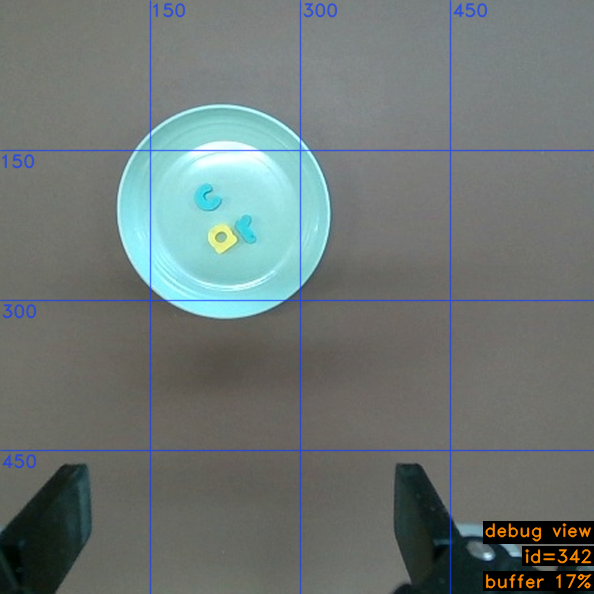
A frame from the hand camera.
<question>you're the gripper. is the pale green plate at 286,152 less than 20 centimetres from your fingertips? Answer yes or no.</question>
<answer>no</answer>
